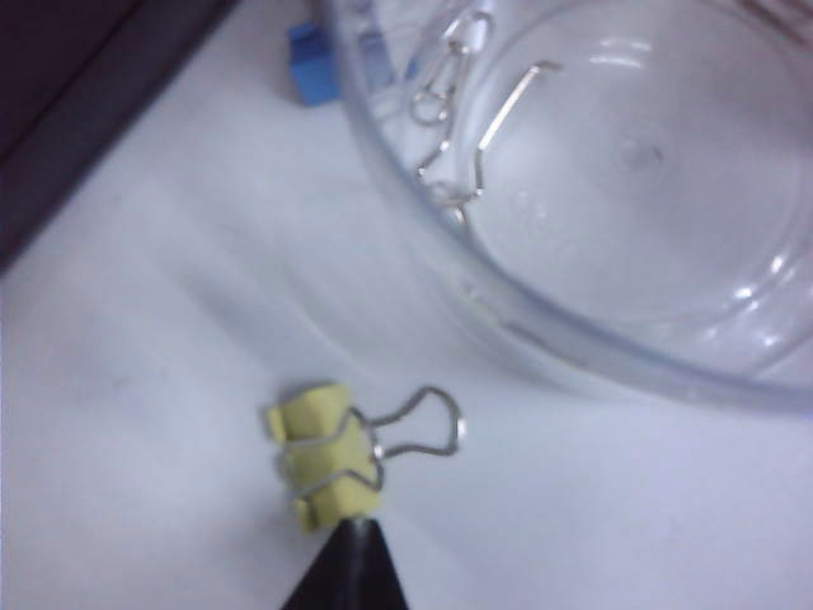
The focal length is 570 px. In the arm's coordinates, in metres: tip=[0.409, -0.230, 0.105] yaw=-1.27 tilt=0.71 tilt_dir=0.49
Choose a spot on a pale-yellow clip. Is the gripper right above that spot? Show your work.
Pale-yellow clip: pixel (328, 453)
Spot straight below the gripper: (390, 514)
Gap right in the picture ≈ -0.012 m
Gap up in the picture ≈ 0.011 m
Picture right, in the arm's axes = (cos(yaw), sin(yaw)) = (cos(-1.27), sin(-1.27)) = (0.296, -0.955)
Picture up, in the arm's axes = (-sin(yaw), cos(yaw)) = (0.955, 0.296)
Move = gap right * picture right + gap up * picture up = -0.012 * (0.296, -0.955) + 0.011 * (0.955, 0.296) = (0.007, 0.015) m
Target = tip + move = (0.409, -0.230) + (0.007, 0.015) = (0.416, -0.215) m
Length of the move = sqrt(0.007^2 + 0.015^2) = 0.017 m
Lined up (within 0.02 m)? 0.017 < 0.02, so yes
